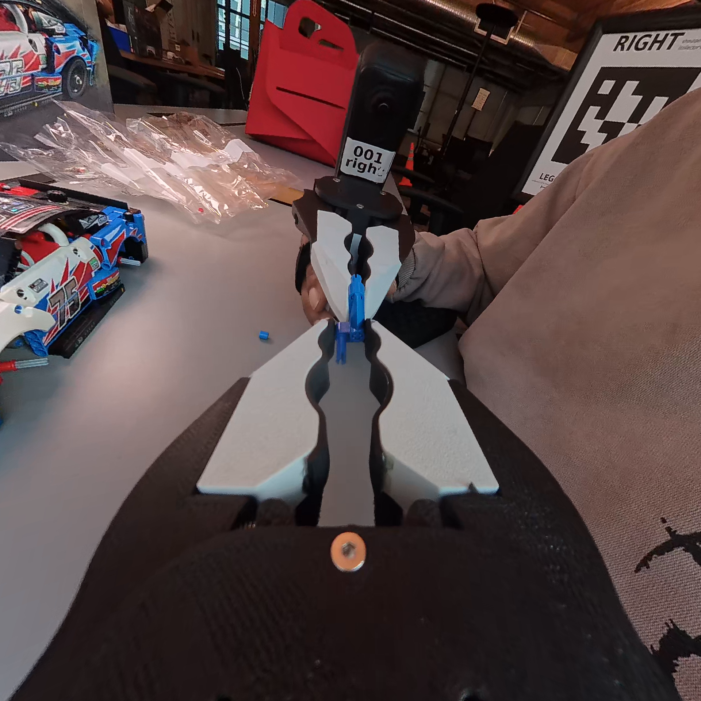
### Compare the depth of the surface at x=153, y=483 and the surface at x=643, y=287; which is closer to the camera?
the surface at x=153, y=483

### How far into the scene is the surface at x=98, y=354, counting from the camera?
8.7 in

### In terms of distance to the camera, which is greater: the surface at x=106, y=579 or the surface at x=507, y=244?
the surface at x=507, y=244

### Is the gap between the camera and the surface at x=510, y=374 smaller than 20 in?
yep

